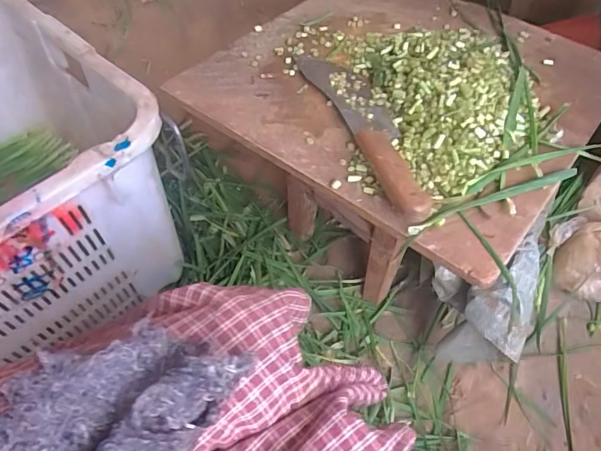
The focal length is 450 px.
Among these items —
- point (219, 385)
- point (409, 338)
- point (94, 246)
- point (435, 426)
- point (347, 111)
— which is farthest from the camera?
point (409, 338)

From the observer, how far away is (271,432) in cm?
30.6

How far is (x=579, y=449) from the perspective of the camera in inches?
24.97

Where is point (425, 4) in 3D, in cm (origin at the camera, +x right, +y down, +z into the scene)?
(18.0, -31.6, 63.4)

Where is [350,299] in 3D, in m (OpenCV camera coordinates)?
(0.089, 0.129, 0.785)

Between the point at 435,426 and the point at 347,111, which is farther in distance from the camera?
the point at 435,426

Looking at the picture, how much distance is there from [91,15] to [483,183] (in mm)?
1211

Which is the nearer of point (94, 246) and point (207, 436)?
point (207, 436)

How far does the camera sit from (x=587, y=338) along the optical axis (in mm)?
725

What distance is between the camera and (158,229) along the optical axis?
67.3cm

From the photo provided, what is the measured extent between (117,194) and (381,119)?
1.042ft

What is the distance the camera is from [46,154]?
2.725 ft

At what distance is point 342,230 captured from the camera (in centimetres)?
86.9

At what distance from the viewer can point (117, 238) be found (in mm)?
605

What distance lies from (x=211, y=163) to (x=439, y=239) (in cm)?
60.3

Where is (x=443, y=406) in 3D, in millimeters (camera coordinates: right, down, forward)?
(217, 273, 667)

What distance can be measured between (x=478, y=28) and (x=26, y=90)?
724 millimetres

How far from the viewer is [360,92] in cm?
52.4

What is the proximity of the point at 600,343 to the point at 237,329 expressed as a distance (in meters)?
0.702

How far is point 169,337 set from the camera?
0.954 ft

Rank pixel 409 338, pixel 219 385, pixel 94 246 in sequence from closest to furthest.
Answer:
1. pixel 219 385
2. pixel 94 246
3. pixel 409 338

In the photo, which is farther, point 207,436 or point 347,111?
point 347,111

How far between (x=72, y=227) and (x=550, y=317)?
0.726 metres
